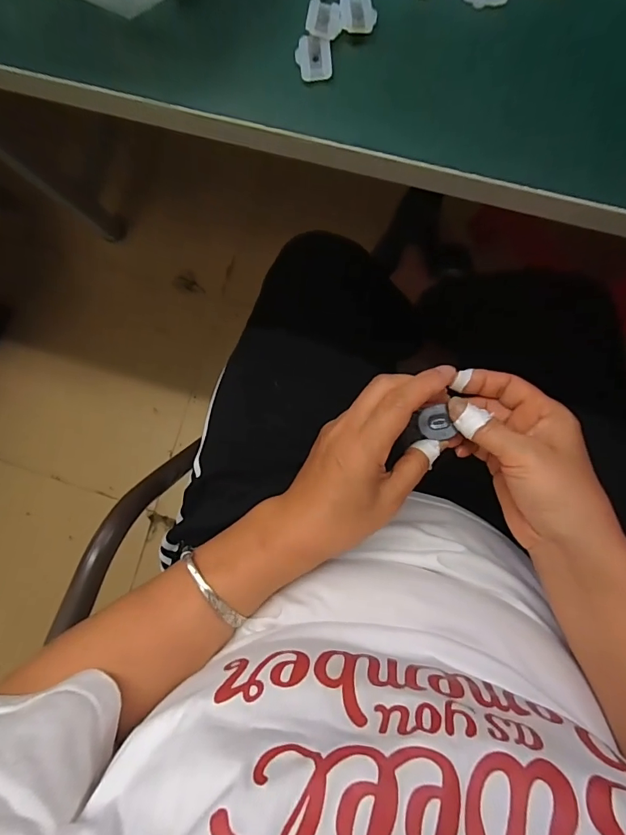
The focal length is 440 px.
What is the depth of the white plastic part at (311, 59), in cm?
21.9
